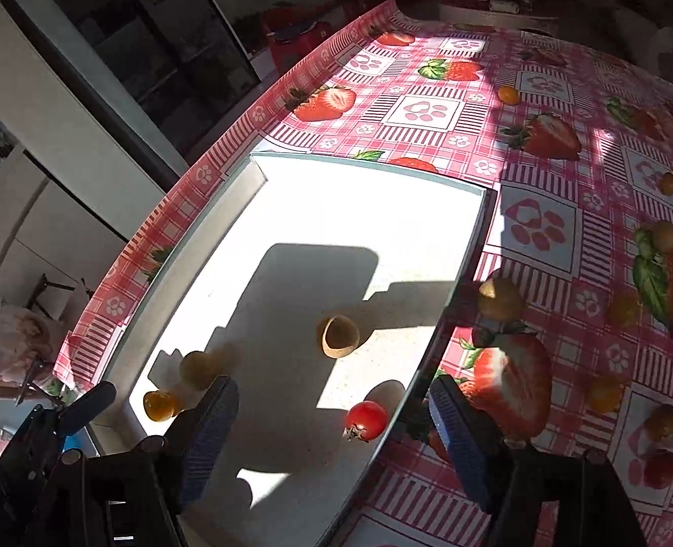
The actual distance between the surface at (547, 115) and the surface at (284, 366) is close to 0.340 m.
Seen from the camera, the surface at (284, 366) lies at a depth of 0.186 m.
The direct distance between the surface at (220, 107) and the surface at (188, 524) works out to 2.057 m.
